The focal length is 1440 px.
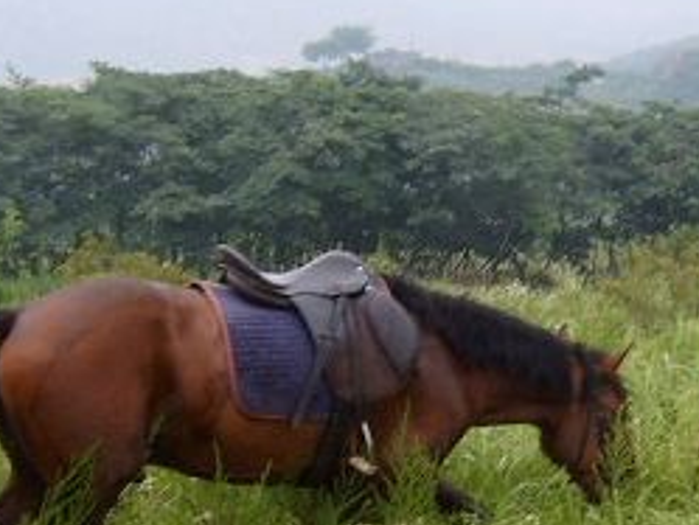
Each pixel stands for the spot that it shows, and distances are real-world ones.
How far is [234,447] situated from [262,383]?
0.24 meters

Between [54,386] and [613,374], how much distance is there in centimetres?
215

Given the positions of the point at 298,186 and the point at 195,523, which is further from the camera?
the point at 298,186

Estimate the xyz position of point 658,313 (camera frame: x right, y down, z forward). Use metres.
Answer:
(2.24, 0.37, 10.41)

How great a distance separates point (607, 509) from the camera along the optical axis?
5.30 meters

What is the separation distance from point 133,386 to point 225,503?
2.49 ft

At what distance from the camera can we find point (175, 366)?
470 centimetres

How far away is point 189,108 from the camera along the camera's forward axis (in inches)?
837

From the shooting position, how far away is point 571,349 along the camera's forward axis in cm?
541

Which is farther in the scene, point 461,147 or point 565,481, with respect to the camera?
point 461,147

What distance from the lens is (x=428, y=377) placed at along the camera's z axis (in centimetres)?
514

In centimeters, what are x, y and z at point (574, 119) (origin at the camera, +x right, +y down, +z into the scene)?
(414, -264, 2652)

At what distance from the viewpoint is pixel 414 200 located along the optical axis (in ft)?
67.8

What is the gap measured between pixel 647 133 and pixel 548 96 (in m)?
2.46

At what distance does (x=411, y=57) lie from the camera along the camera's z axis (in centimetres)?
7038

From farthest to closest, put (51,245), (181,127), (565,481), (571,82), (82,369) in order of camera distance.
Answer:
(571,82), (181,127), (51,245), (565,481), (82,369)

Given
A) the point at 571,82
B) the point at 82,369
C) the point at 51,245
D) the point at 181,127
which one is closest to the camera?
the point at 82,369

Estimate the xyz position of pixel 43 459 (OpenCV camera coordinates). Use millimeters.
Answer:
(-967, 622, 4589)

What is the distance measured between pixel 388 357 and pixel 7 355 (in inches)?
50.3

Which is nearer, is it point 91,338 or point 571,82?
point 91,338

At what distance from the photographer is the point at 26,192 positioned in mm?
18789

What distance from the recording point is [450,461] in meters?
5.99

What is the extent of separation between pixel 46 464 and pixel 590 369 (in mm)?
2057
